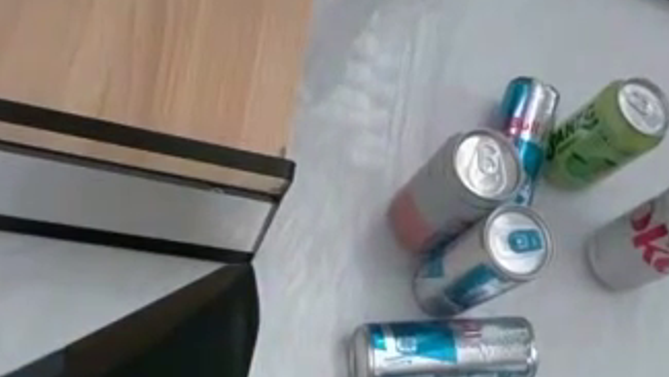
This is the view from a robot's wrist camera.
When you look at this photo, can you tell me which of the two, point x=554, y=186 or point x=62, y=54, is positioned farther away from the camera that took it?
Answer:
Point x=554, y=186.
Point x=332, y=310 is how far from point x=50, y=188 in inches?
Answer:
8.4in.
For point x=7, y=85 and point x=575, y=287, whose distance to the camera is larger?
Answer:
Point x=575, y=287.
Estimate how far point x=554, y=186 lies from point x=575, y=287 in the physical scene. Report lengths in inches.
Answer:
3.9in.
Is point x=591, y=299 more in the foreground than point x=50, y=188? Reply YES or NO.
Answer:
NO.
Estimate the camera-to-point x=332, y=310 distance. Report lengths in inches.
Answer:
20.8in.
